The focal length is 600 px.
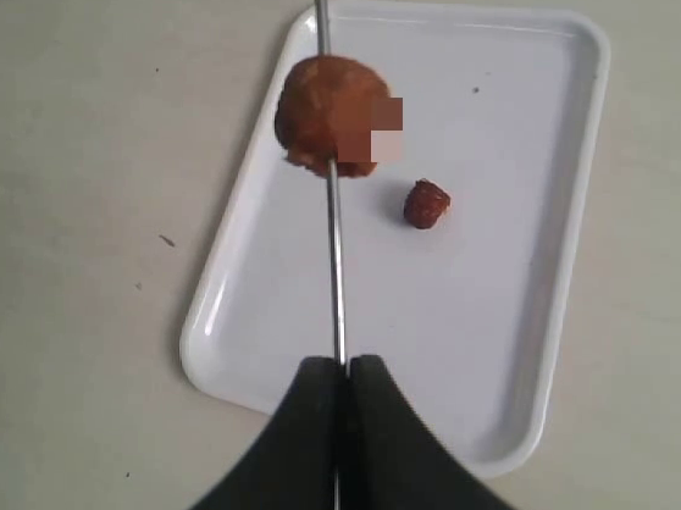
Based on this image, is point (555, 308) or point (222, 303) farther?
point (222, 303)

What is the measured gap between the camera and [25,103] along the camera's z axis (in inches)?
17.09

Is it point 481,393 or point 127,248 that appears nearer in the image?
point 481,393

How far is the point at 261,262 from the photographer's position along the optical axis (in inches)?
13.65

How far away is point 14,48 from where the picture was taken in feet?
1.494

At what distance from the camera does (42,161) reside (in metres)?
0.412

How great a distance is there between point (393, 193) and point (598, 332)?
5.03 inches

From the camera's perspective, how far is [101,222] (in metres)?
0.383

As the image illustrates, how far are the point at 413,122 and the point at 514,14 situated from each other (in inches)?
3.46

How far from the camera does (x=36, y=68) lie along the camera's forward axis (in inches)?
17.43

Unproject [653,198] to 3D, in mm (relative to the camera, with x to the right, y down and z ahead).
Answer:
(159, -29, 308)

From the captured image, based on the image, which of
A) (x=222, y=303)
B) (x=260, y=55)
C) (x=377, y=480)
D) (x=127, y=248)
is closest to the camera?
(x=377, y=480)

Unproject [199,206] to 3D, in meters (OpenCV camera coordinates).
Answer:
(-0.087, -0.030, 0.370)

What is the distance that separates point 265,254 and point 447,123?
130mm

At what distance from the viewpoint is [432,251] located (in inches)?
12.77

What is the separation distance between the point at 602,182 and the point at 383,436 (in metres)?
0.272

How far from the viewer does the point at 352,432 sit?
101 millimetres

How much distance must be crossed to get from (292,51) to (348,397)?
0.325m

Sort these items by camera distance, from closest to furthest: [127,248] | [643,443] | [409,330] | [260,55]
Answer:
[643,443], [409,330], [127,248], [260,55]

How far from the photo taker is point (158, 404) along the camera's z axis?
0.334 meters

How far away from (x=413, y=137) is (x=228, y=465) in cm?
20.6

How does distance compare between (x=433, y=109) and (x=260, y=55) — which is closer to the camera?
(x=433, y=109)

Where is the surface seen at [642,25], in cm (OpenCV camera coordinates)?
(17.1, -13.1, 34.1)
